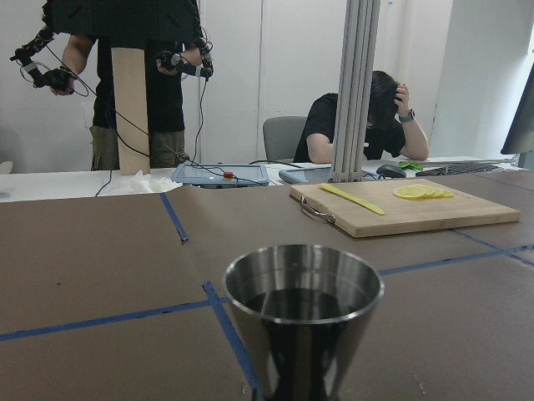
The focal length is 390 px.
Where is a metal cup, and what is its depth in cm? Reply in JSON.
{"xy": [318, 325], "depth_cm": 17.0}
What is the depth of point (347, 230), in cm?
56.8
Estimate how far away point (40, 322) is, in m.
0.338
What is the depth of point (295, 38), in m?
2.724
